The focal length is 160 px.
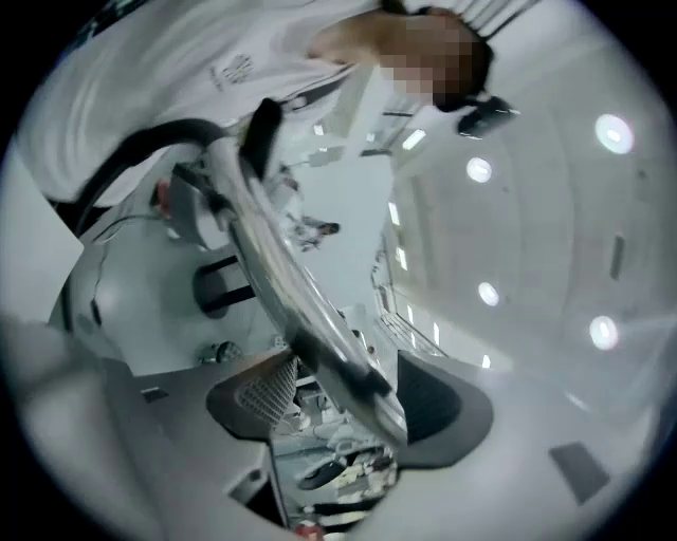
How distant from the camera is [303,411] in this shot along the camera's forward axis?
95.71 inches

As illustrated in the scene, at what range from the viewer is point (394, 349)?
4.593m

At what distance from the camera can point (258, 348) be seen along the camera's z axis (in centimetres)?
203.4

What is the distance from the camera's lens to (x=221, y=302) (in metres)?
1.319

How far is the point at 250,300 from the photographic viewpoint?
2.258 m

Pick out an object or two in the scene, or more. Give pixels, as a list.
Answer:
- tube [286, 285]
